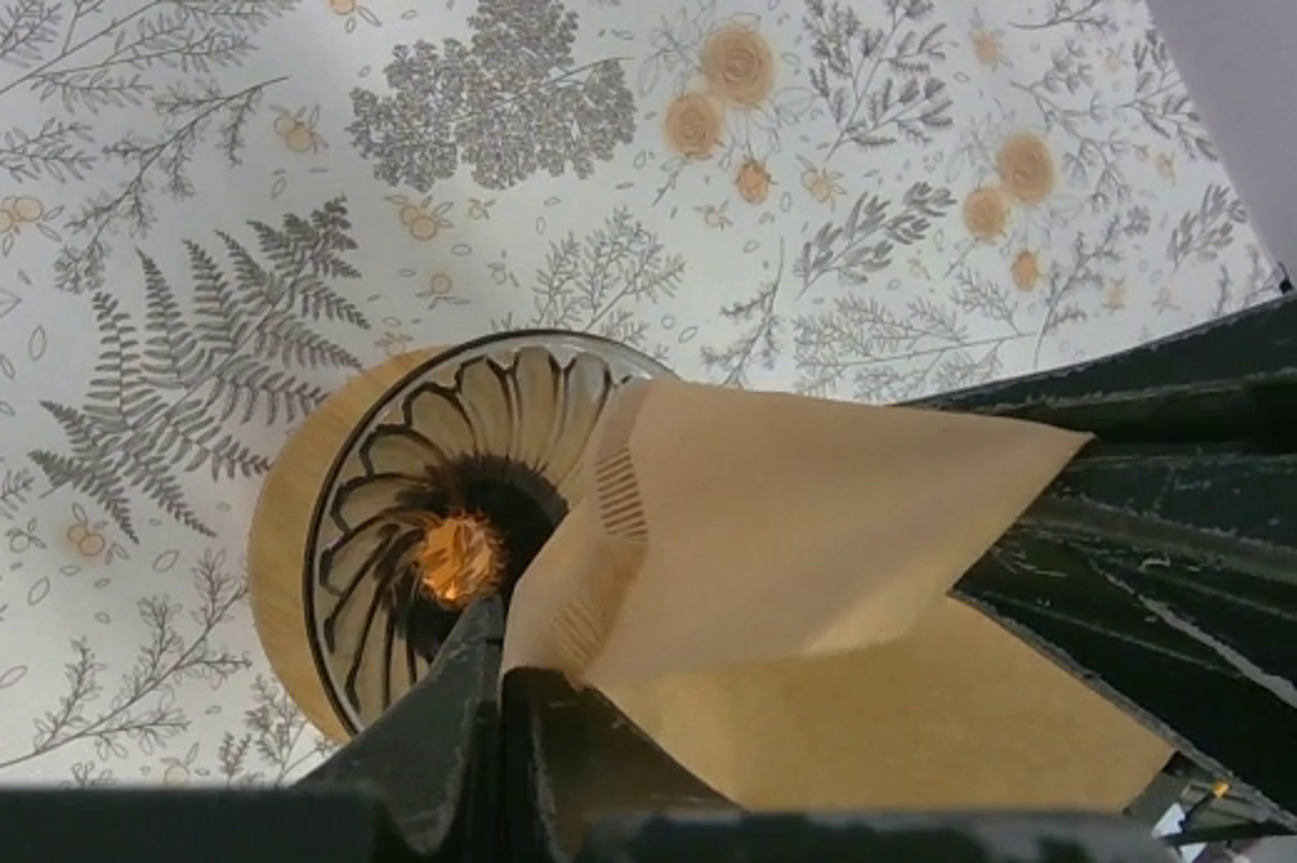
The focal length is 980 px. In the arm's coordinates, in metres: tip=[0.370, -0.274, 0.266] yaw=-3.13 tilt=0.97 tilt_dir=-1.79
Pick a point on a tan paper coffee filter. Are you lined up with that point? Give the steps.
Tan paper coffee filter: pixel (749, 572)
Where the gripper would land if lowered vertically: (505, 623)
Offset right in the picture ≈ 0.021 m
Offset up in the picture ≈ 0.009 m
Picture right, in the arm's axes = (cos(yaw), sin(yaw)) = (cos(-3.13), sin(-3.13)) = (-1.000, -0.012)
Picture up, in the arm's axes = (-sin(yaw), cos(yaw)) = (0.012, -1.000)
Move = offset right × picture right + offset up × picture up = 0.021 × (-1.000, -0.012) + 0.009 × (0.012, -1.000) = (-0.021, -0.009) m
New position = tip + move = (0.370, -0.274) + (-0.021, -0.009) = (0.349, -0.283) m
Distance to move = √((-0.021)² + (-0.009)²) = 0.023 m
Lined up (within 0.02 m)? 0.023 ≥ 0.02, so no
